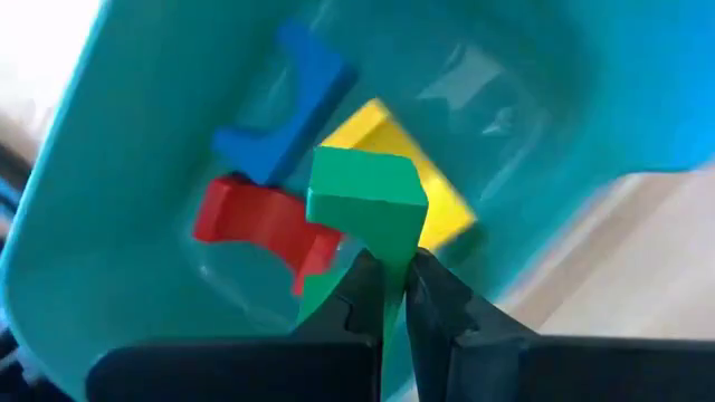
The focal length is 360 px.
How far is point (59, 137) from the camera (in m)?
0.117
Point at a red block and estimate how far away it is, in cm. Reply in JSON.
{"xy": [249, 212], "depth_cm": 17.9}
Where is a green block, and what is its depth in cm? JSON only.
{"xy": [365, 193], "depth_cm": 8.7}
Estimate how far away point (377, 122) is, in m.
0.140
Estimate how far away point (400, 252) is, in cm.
9.1
